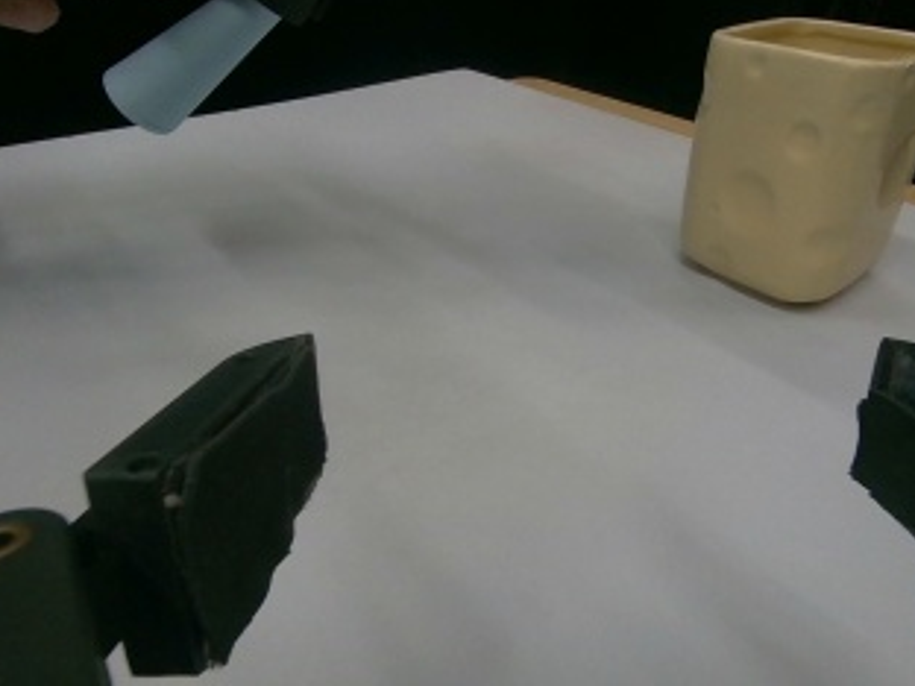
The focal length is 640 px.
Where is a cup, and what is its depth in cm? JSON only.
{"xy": [825, 89], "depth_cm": 24.3}
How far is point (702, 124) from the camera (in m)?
0.288
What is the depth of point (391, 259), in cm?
33.5
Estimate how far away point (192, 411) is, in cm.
7.0
